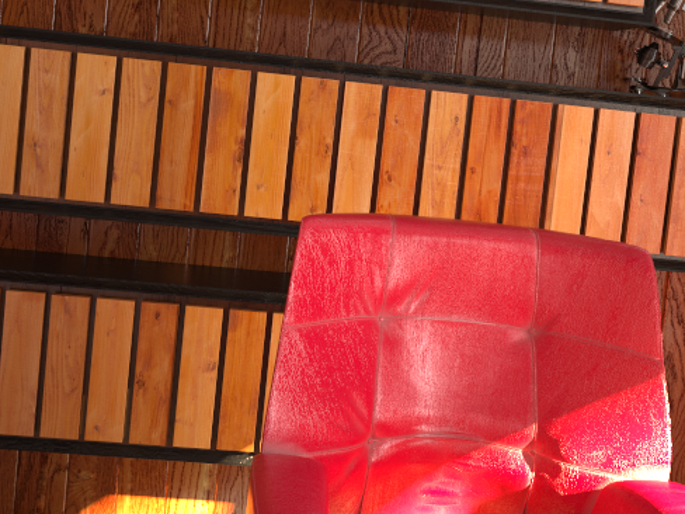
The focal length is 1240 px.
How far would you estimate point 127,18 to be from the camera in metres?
2.92

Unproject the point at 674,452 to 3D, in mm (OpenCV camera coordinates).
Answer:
(845, 498, 3162)

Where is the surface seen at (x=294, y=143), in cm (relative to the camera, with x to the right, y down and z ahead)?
(-10, -25, 270)

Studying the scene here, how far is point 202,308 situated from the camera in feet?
8.88

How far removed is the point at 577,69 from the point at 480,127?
45 cm

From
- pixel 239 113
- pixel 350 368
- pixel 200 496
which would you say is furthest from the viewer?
pixel 200 496

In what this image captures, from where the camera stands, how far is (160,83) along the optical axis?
2660 mm

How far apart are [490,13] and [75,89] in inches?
37.7

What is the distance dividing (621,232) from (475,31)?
0.61 metres

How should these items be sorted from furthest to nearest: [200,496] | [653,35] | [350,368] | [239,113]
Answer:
1. [200,496]
2. [653,35]
3. [239,113]
4. [350,368]

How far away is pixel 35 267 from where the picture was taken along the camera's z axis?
275 cm

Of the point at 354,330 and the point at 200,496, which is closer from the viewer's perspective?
the point at 354,330

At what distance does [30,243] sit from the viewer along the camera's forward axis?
9.77 ft

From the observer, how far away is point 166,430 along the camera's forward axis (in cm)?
274

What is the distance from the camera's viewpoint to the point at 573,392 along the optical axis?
6.25ft

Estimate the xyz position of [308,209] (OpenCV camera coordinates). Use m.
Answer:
(-0.07, -0.10, 2.69)

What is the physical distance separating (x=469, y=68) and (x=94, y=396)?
1.16 meters

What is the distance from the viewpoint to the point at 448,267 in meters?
1.97

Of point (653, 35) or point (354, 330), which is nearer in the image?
point (354, 330)

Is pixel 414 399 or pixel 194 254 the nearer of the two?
pixel 414 399

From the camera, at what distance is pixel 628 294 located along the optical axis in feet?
6.17

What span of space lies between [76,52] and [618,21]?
1.17 meters

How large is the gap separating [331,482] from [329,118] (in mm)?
1020
